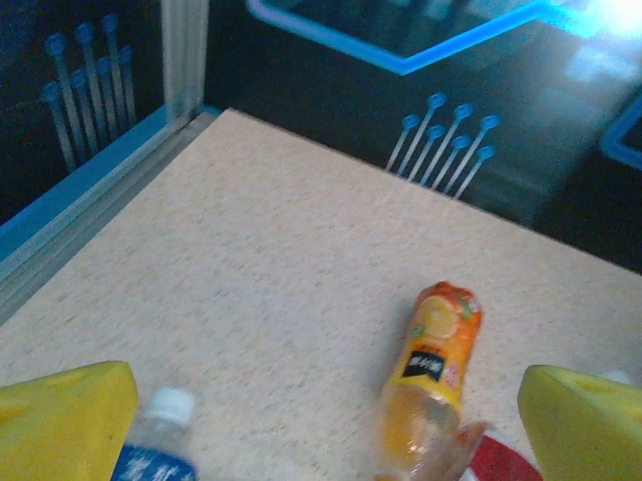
The distance between the lens and the blue-label bottle at column 158, row 443 is 23.1 cm.
Seen from the camera, the orange bottle at column 432, row 367 lies at a depth of 31.2 cm.
The distance between the lens and the surface at column 320, row 201 is 49.8 cm.
Of the two, the surface at column 462, row 37 and the surface at column 61, row 285, the farther is the surface at column 462, row 37.
Of the surface at column 516, row 197 and the surface at column 213, row 205, the camera is closer to the surface at column 213, row 205.
